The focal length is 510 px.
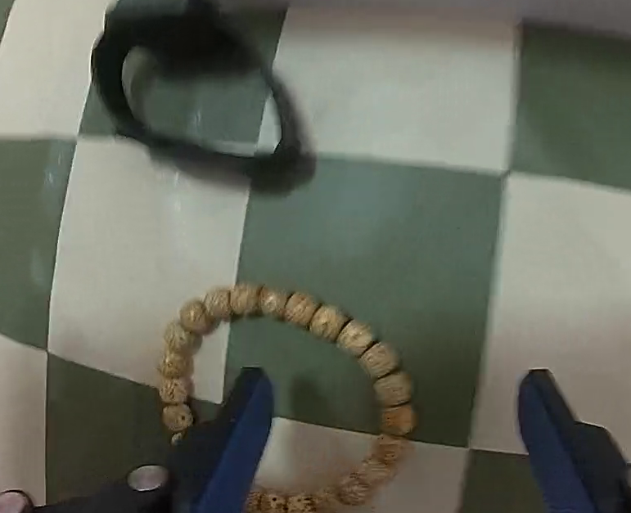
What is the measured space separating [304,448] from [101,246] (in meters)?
0.097

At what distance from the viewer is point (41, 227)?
176 millimetres

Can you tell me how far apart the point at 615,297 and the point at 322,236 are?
8.8 cm

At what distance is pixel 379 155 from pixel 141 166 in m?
0.082

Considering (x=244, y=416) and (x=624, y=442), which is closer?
(x=244, y=416)

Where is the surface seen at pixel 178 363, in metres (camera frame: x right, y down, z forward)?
(-0.044, 0.033, 0.154)

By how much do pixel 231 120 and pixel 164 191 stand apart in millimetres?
32

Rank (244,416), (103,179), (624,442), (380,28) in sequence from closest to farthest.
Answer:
1. (244,416)
2. (624,442)
3. (380,28)
4. (103,179)

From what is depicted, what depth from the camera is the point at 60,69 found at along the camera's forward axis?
181 millimetres

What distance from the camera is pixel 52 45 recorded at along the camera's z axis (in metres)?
0.184

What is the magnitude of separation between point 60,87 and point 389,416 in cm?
17.4

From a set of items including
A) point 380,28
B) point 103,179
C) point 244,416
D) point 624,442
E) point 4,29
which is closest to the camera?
point 244,416

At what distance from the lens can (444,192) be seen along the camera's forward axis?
141mm

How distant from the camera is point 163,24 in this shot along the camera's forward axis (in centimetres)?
14.0

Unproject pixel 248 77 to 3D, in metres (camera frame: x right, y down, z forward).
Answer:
(-0.023, -0.059, 0.159)

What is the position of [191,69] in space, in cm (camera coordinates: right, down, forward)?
(-4.5, -6.4, 16.5)

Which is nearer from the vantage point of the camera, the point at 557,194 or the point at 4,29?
the point at 557,194

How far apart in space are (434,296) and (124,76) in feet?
0.444

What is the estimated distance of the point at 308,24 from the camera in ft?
0.509

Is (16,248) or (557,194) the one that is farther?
(16,248)

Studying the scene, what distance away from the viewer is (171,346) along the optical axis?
0.154 metres

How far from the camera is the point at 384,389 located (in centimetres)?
13.6

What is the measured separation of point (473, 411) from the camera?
0.134 meters
